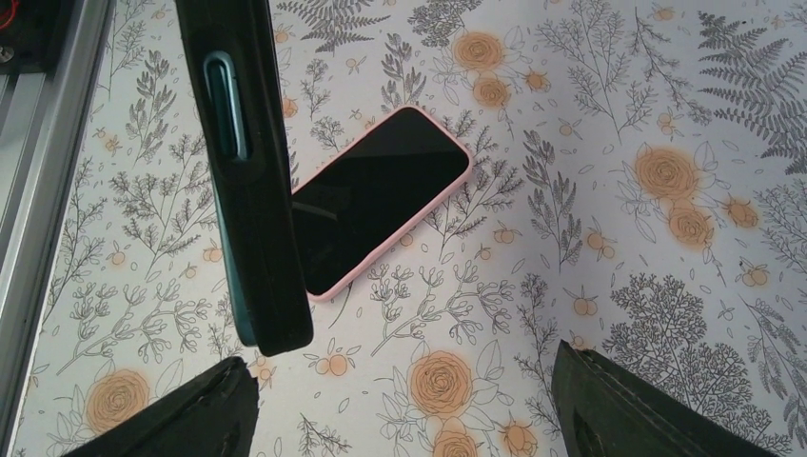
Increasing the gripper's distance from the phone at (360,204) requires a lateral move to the right.
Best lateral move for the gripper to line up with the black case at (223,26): left.
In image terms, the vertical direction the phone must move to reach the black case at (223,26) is up.
